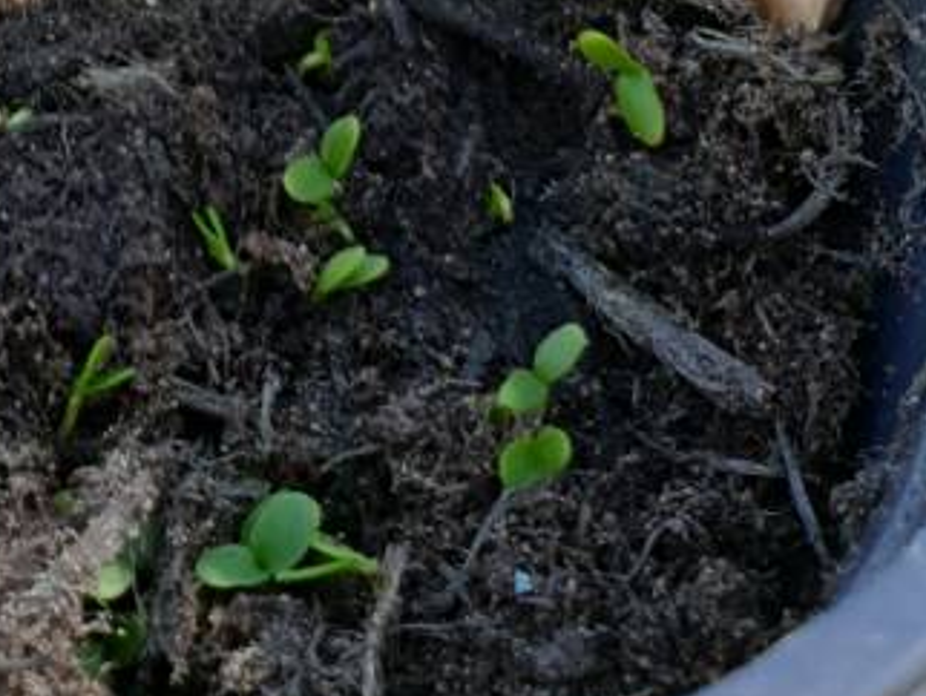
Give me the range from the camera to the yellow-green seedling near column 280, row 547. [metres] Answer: 0.294 metres
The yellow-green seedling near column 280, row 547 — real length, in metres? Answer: 0.014 metres
